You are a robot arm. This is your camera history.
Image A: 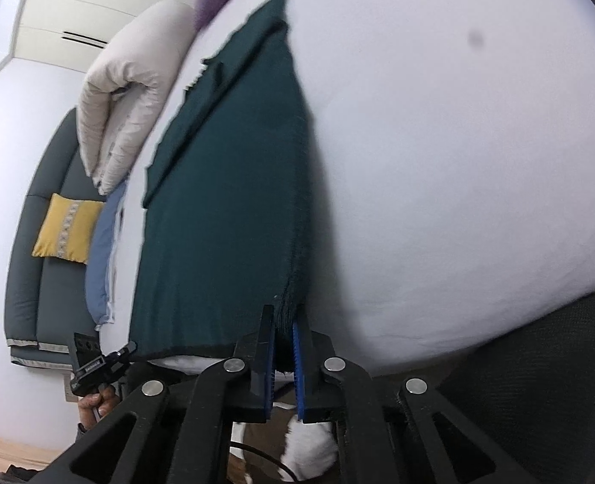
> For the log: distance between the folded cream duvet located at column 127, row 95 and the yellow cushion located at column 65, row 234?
Going straight from the folded cream duvet located at column 127, row 95 to the yellow cushion located at column 65, row 234 covers 38.2 inches.
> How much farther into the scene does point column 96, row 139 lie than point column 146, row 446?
The range offset of point column 96, row 139 beyond point column 146, row 446 is 34.3 inches.
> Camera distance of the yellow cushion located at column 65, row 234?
Seen from the camera, the yellow cushion located at column 65, row 234 lies at a depth of 44.4 inches.
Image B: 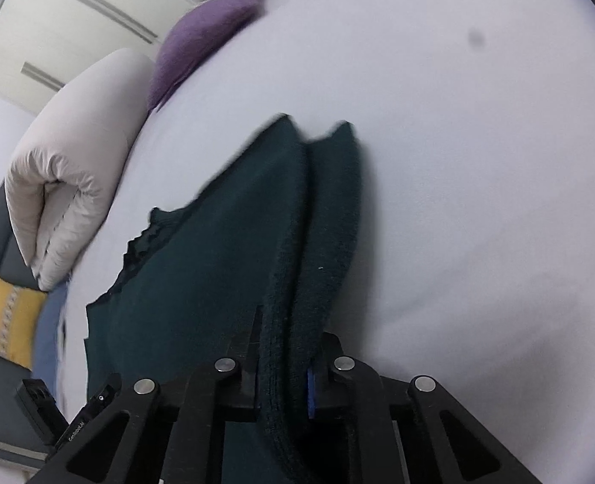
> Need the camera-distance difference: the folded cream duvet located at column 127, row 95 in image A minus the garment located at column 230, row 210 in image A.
The additional distance from the camera to the folded cream duvet located at column 127, row 95 in image A, beyond the garment located at column 230, row 210 in image A, is 22.2 inches.
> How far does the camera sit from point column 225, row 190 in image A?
Point column 225, row 190 in image A is at a depth of 9.1 inches.
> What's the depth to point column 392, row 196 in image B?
Along the camera's viewing axis, point column 392, row 196 in image B is 4.4 inches out.
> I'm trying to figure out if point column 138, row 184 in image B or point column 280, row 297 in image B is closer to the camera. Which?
In the comparison between point column 138, row 184 in image B and point column 280, row 297 in image B, the closer to the camera is point column 280, row 297 in image B.
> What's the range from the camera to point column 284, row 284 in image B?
Along the camera's viewing axis, point column 284, row 284 in image B is 4.3 inches out.
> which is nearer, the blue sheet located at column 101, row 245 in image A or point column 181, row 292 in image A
Of point column 181, row 292 in image A and the blue sheet located at column 101, row 245 in image A, the one nearer the lens is point column 181, row 292 in image A.
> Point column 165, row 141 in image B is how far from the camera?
Seen from the camera, point column 165, row 141 in image B lies at a depth of 14.6 inches.
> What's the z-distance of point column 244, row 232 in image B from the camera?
Along the camera's viewing axis, point column 244, row 232 in image B is 6.0 inches out.
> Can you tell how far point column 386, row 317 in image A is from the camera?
The distance from the camera to point column 386, row 317 in image A is 4.7 inches.
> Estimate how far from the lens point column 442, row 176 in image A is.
The distance from the camera to point column 442, row 176 in image A is 4.3 inches.
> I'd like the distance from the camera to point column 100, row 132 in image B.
Along the camera's viewing axis, point column 100, row 132 in image B is 18.0 inches out.
